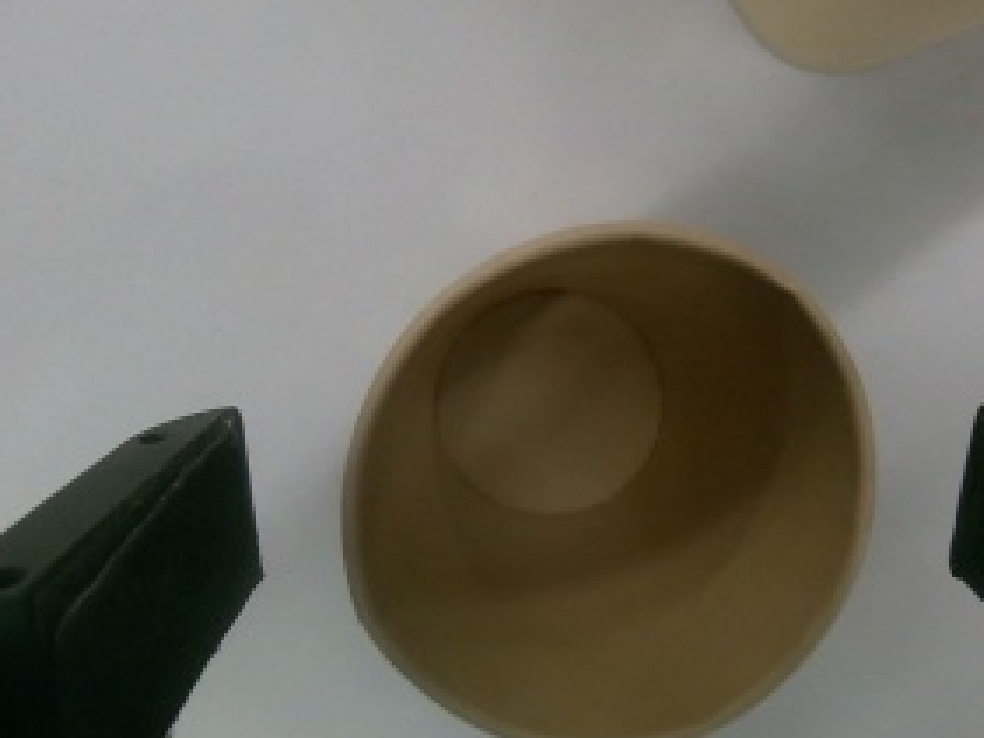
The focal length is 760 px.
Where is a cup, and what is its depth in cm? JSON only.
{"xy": [611, 494], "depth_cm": 18.1}
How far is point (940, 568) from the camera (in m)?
0.198
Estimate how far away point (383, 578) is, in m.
0.107
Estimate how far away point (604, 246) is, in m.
0.103
